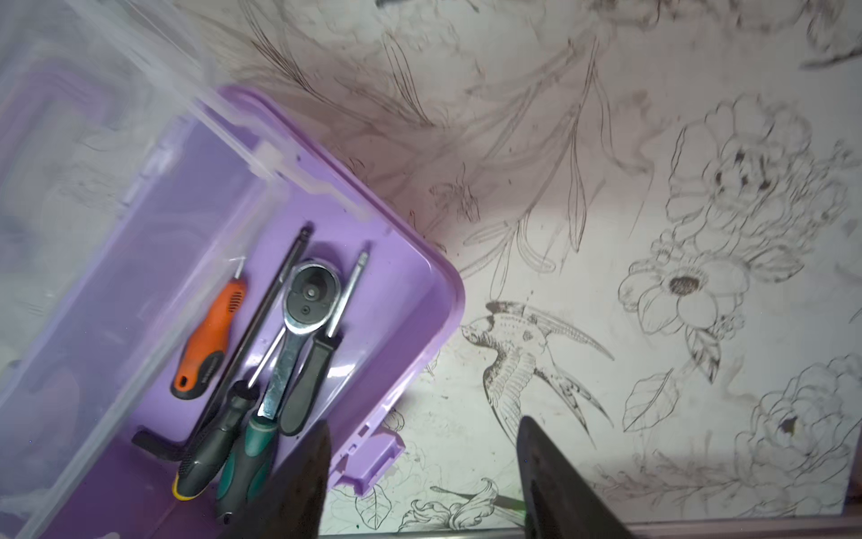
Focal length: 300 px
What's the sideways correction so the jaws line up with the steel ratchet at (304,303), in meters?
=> Left by 0.082 m
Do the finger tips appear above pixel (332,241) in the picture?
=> No
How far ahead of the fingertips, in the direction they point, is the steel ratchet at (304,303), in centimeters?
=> 10.9 cm
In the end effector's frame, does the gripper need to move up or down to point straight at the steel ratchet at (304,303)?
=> Down
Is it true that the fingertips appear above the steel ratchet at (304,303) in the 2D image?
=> No
